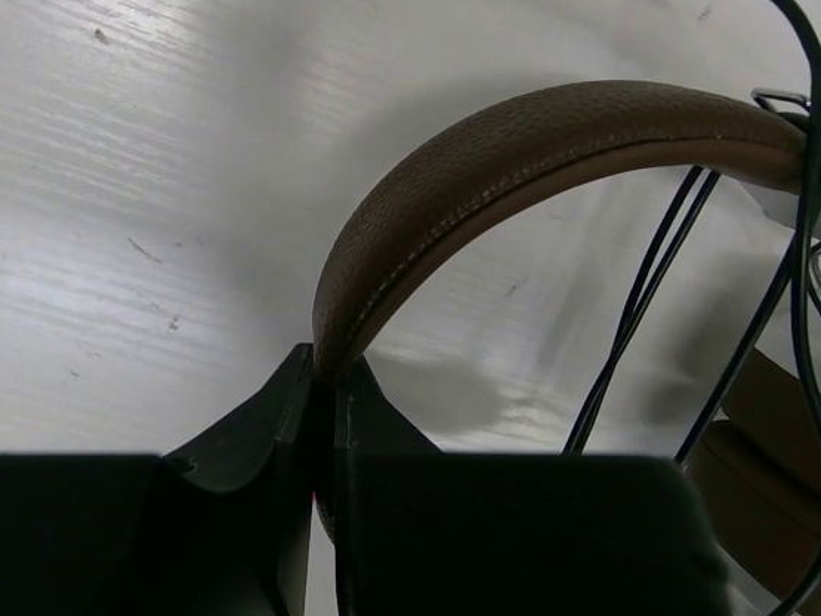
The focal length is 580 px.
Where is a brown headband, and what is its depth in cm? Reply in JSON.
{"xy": [551, 141], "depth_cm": 10.2}
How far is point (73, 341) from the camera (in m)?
0.172
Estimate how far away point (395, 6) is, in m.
0.151
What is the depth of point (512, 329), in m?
0.196
